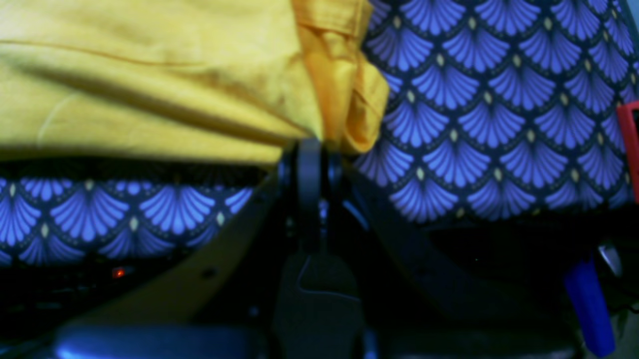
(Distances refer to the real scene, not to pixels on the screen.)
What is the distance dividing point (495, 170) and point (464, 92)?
4.3cm

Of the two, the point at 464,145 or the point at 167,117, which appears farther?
the point at 464,145

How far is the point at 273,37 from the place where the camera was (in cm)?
10.5

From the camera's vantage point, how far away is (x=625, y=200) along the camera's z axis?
0.470 feet

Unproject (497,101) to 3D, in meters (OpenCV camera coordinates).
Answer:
(0.092, -0.040, 0.140)

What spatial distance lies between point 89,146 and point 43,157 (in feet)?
0.141

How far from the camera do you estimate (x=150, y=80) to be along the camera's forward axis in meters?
0.103

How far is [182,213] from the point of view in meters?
0.126

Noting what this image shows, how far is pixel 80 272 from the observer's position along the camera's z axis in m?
0.131

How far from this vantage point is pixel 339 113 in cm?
11.5

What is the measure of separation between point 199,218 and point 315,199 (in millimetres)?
64

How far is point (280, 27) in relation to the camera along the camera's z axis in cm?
10.5

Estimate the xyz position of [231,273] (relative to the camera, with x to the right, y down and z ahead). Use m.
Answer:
(-0.018, 0.020, 0.057)

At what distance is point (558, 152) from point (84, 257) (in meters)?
0.236

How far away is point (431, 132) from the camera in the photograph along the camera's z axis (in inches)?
5.41

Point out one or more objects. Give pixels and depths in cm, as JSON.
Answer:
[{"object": "T-shirt", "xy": [150, 84], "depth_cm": 10.3}, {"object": "tablecloth", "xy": [489, 114], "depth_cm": 13.9}]

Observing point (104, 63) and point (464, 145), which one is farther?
point (464, 145)
